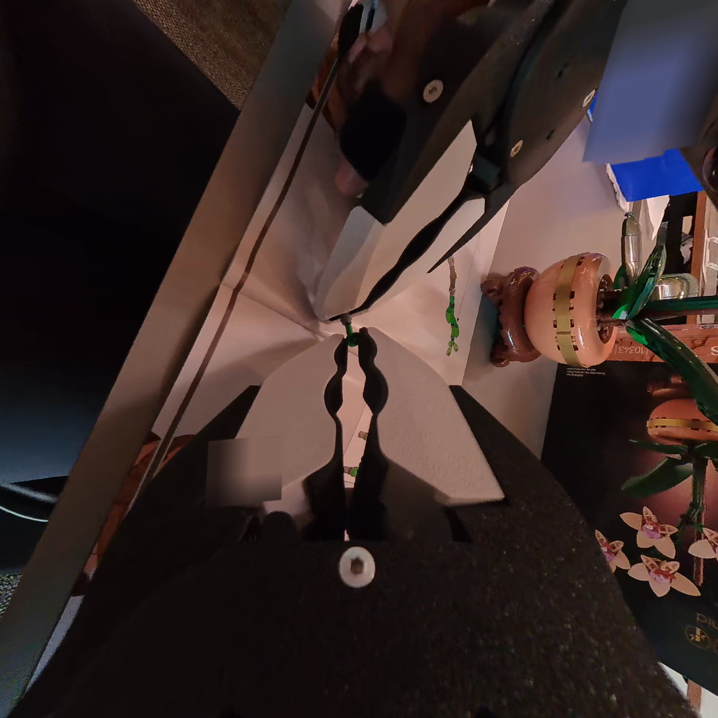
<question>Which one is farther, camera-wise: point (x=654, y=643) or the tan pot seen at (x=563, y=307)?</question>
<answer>point (x=654, y=643)</answer>
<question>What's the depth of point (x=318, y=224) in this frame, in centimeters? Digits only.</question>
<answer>15.2</answer>
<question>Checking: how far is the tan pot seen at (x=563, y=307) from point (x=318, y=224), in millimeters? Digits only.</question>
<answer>165</answer>
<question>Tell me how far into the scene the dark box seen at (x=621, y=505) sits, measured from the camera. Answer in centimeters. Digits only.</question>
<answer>26.7</answer>
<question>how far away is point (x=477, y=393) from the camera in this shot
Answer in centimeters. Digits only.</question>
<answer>24.7</answer>
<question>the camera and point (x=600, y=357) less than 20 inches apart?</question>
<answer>Yes</answer>
